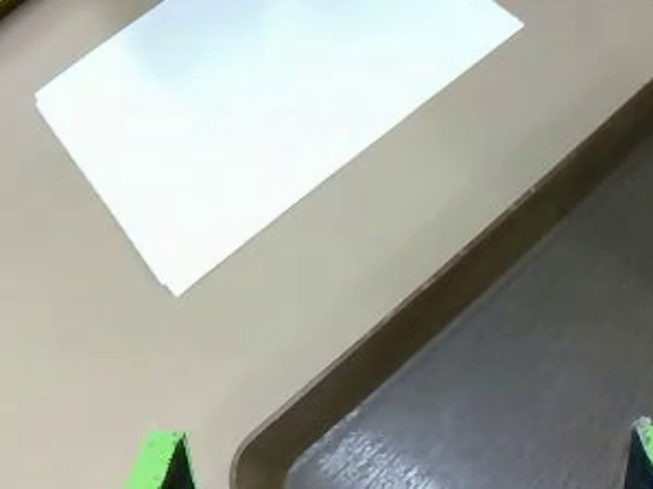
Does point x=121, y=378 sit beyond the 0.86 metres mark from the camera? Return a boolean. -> false
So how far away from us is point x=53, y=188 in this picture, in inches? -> 20.9 inches
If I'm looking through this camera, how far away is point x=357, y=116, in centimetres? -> 50.9 centimetres
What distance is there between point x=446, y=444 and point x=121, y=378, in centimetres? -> 19.6 centimetres
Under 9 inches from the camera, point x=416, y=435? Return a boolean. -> false
